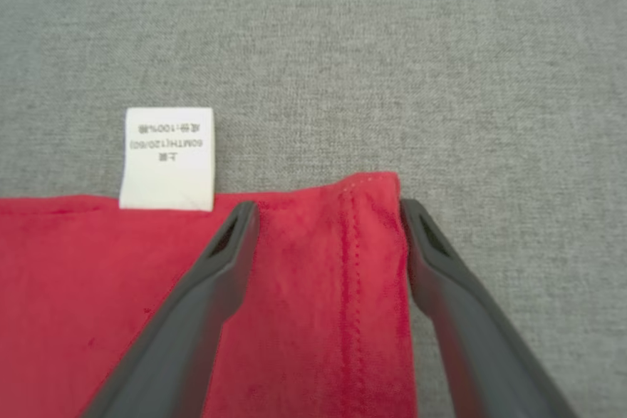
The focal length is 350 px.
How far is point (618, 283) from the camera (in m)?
0.10
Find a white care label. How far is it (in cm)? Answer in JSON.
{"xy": [169, 148], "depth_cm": 10.7}
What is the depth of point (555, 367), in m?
0.10
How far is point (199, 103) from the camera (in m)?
0.12
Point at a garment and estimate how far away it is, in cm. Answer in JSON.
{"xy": [15, 287], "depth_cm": 10.0}
